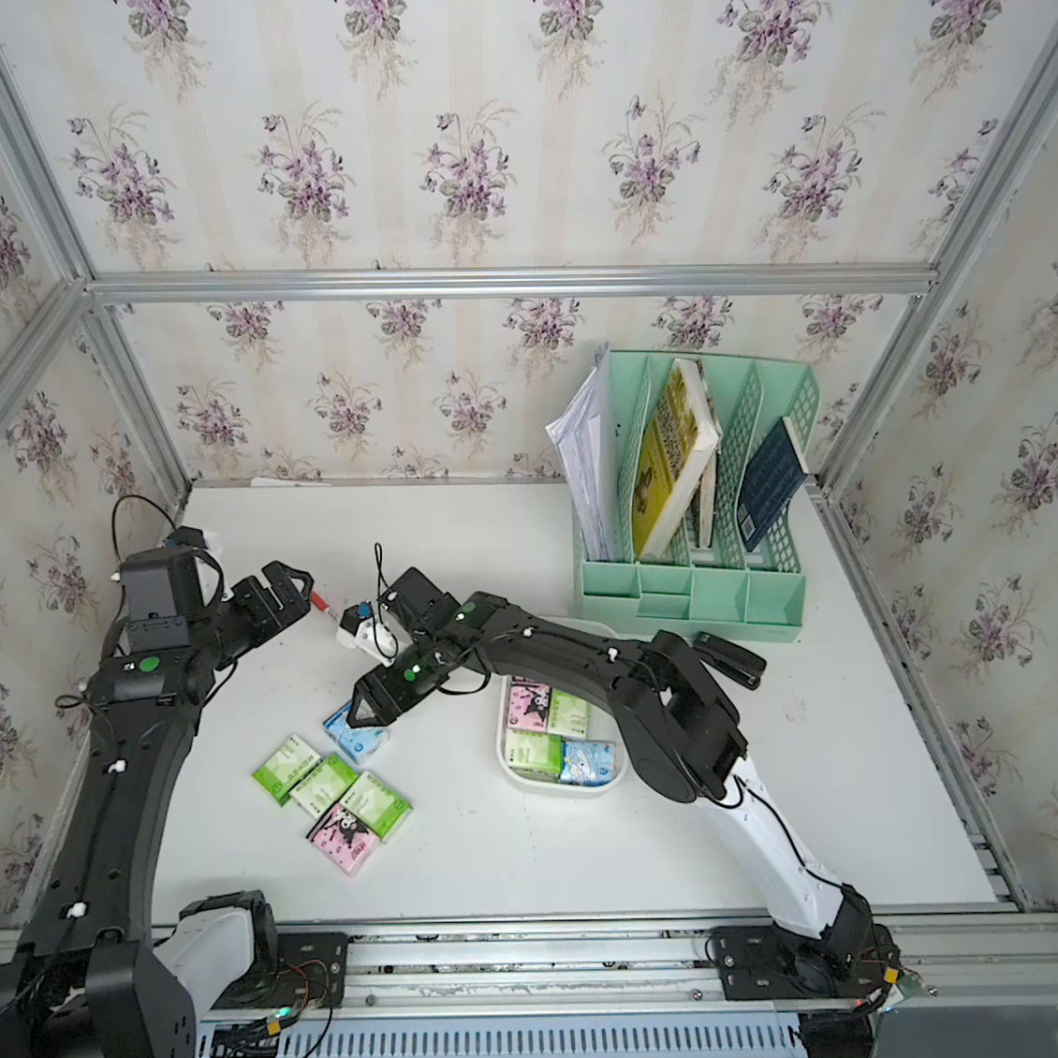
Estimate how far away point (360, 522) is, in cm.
120.1
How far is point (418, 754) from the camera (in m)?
0.913
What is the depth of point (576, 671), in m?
0.624
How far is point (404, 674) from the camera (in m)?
0.827
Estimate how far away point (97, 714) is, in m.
0.515
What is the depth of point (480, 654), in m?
0.710
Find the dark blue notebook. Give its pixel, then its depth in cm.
(764, 493), 108.7 cm
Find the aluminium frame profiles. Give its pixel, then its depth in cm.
(953, 754), 96.3 cm
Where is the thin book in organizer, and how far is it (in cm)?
(707, 502), 105.3 cm
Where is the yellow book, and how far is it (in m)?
(665, 497), 0.996 m
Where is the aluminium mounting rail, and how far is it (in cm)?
(963, 961), 77.0 cm
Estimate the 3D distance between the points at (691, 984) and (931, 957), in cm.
28.0
